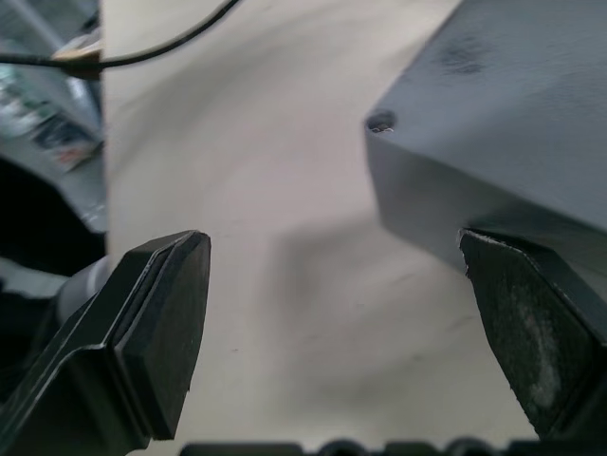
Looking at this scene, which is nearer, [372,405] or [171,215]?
[372,405]

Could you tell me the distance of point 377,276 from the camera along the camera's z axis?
0.118m

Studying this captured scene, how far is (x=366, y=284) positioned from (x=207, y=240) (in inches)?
2.04

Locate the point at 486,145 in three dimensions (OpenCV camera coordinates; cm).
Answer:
(3.9, -1.7, 8.0)

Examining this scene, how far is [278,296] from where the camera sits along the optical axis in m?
0.124

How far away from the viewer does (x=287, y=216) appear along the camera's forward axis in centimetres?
13.7

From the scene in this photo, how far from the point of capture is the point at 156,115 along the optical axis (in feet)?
0.639

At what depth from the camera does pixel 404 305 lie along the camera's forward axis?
11.2 centimetres

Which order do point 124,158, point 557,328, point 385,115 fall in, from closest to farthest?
point 557,328 < point 385,115 < point 124,158

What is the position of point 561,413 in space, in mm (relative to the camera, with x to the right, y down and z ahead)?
(45, 33, 64)

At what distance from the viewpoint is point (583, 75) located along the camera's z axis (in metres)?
0.081

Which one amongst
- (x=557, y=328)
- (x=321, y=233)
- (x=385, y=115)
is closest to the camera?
(x=557, y=328)

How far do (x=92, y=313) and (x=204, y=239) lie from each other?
0.116 ft

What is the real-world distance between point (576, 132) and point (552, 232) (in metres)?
0.022

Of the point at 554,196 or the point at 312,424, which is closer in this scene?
the point at 554,196

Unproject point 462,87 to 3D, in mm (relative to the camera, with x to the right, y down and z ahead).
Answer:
(38, -33, 89)

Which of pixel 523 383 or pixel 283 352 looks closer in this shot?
pixel 523 383

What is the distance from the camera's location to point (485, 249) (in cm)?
8.7

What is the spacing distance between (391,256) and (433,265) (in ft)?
0.044

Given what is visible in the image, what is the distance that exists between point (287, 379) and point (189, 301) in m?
0.047

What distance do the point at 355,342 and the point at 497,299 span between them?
4.3cm

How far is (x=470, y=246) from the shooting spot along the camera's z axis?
0.305 feet

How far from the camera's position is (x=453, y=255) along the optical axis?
109mm
